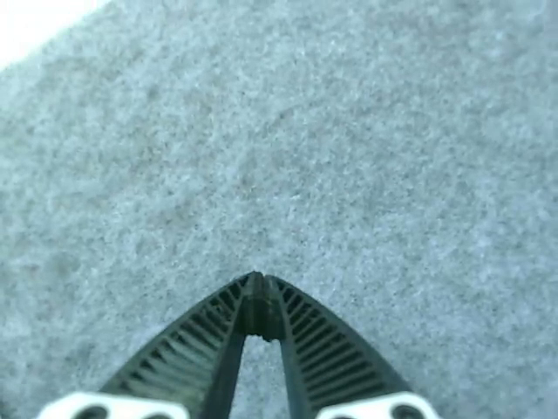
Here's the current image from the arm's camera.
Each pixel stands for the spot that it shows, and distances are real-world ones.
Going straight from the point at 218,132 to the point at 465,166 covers 3.6 inches.
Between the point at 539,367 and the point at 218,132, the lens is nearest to the point at 539,367.
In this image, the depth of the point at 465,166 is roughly 5.5 inches.
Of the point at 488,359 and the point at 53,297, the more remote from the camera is the point at 53,297.
